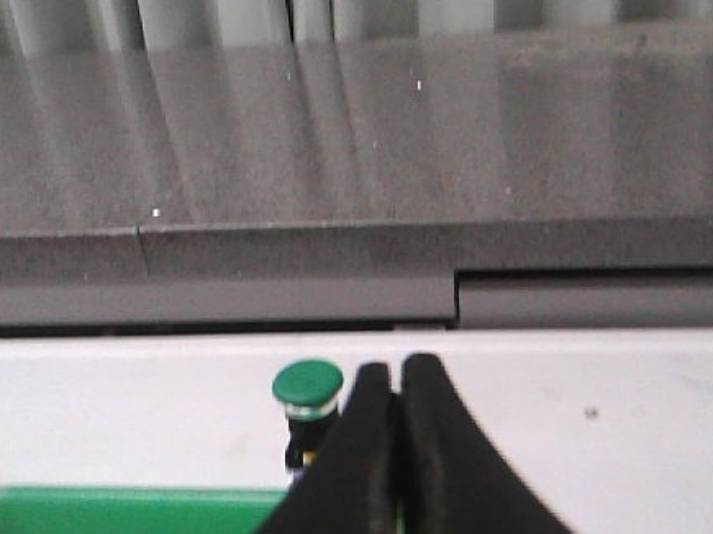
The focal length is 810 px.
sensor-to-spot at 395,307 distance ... 0.611 m
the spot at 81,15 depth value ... 1.172 m
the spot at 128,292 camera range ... 0.627 m
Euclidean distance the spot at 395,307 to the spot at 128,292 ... 0.203 m
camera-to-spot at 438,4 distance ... 1.039 m
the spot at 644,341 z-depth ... 0.568 m
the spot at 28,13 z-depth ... 1.133 m
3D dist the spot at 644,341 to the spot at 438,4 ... 0.625 m
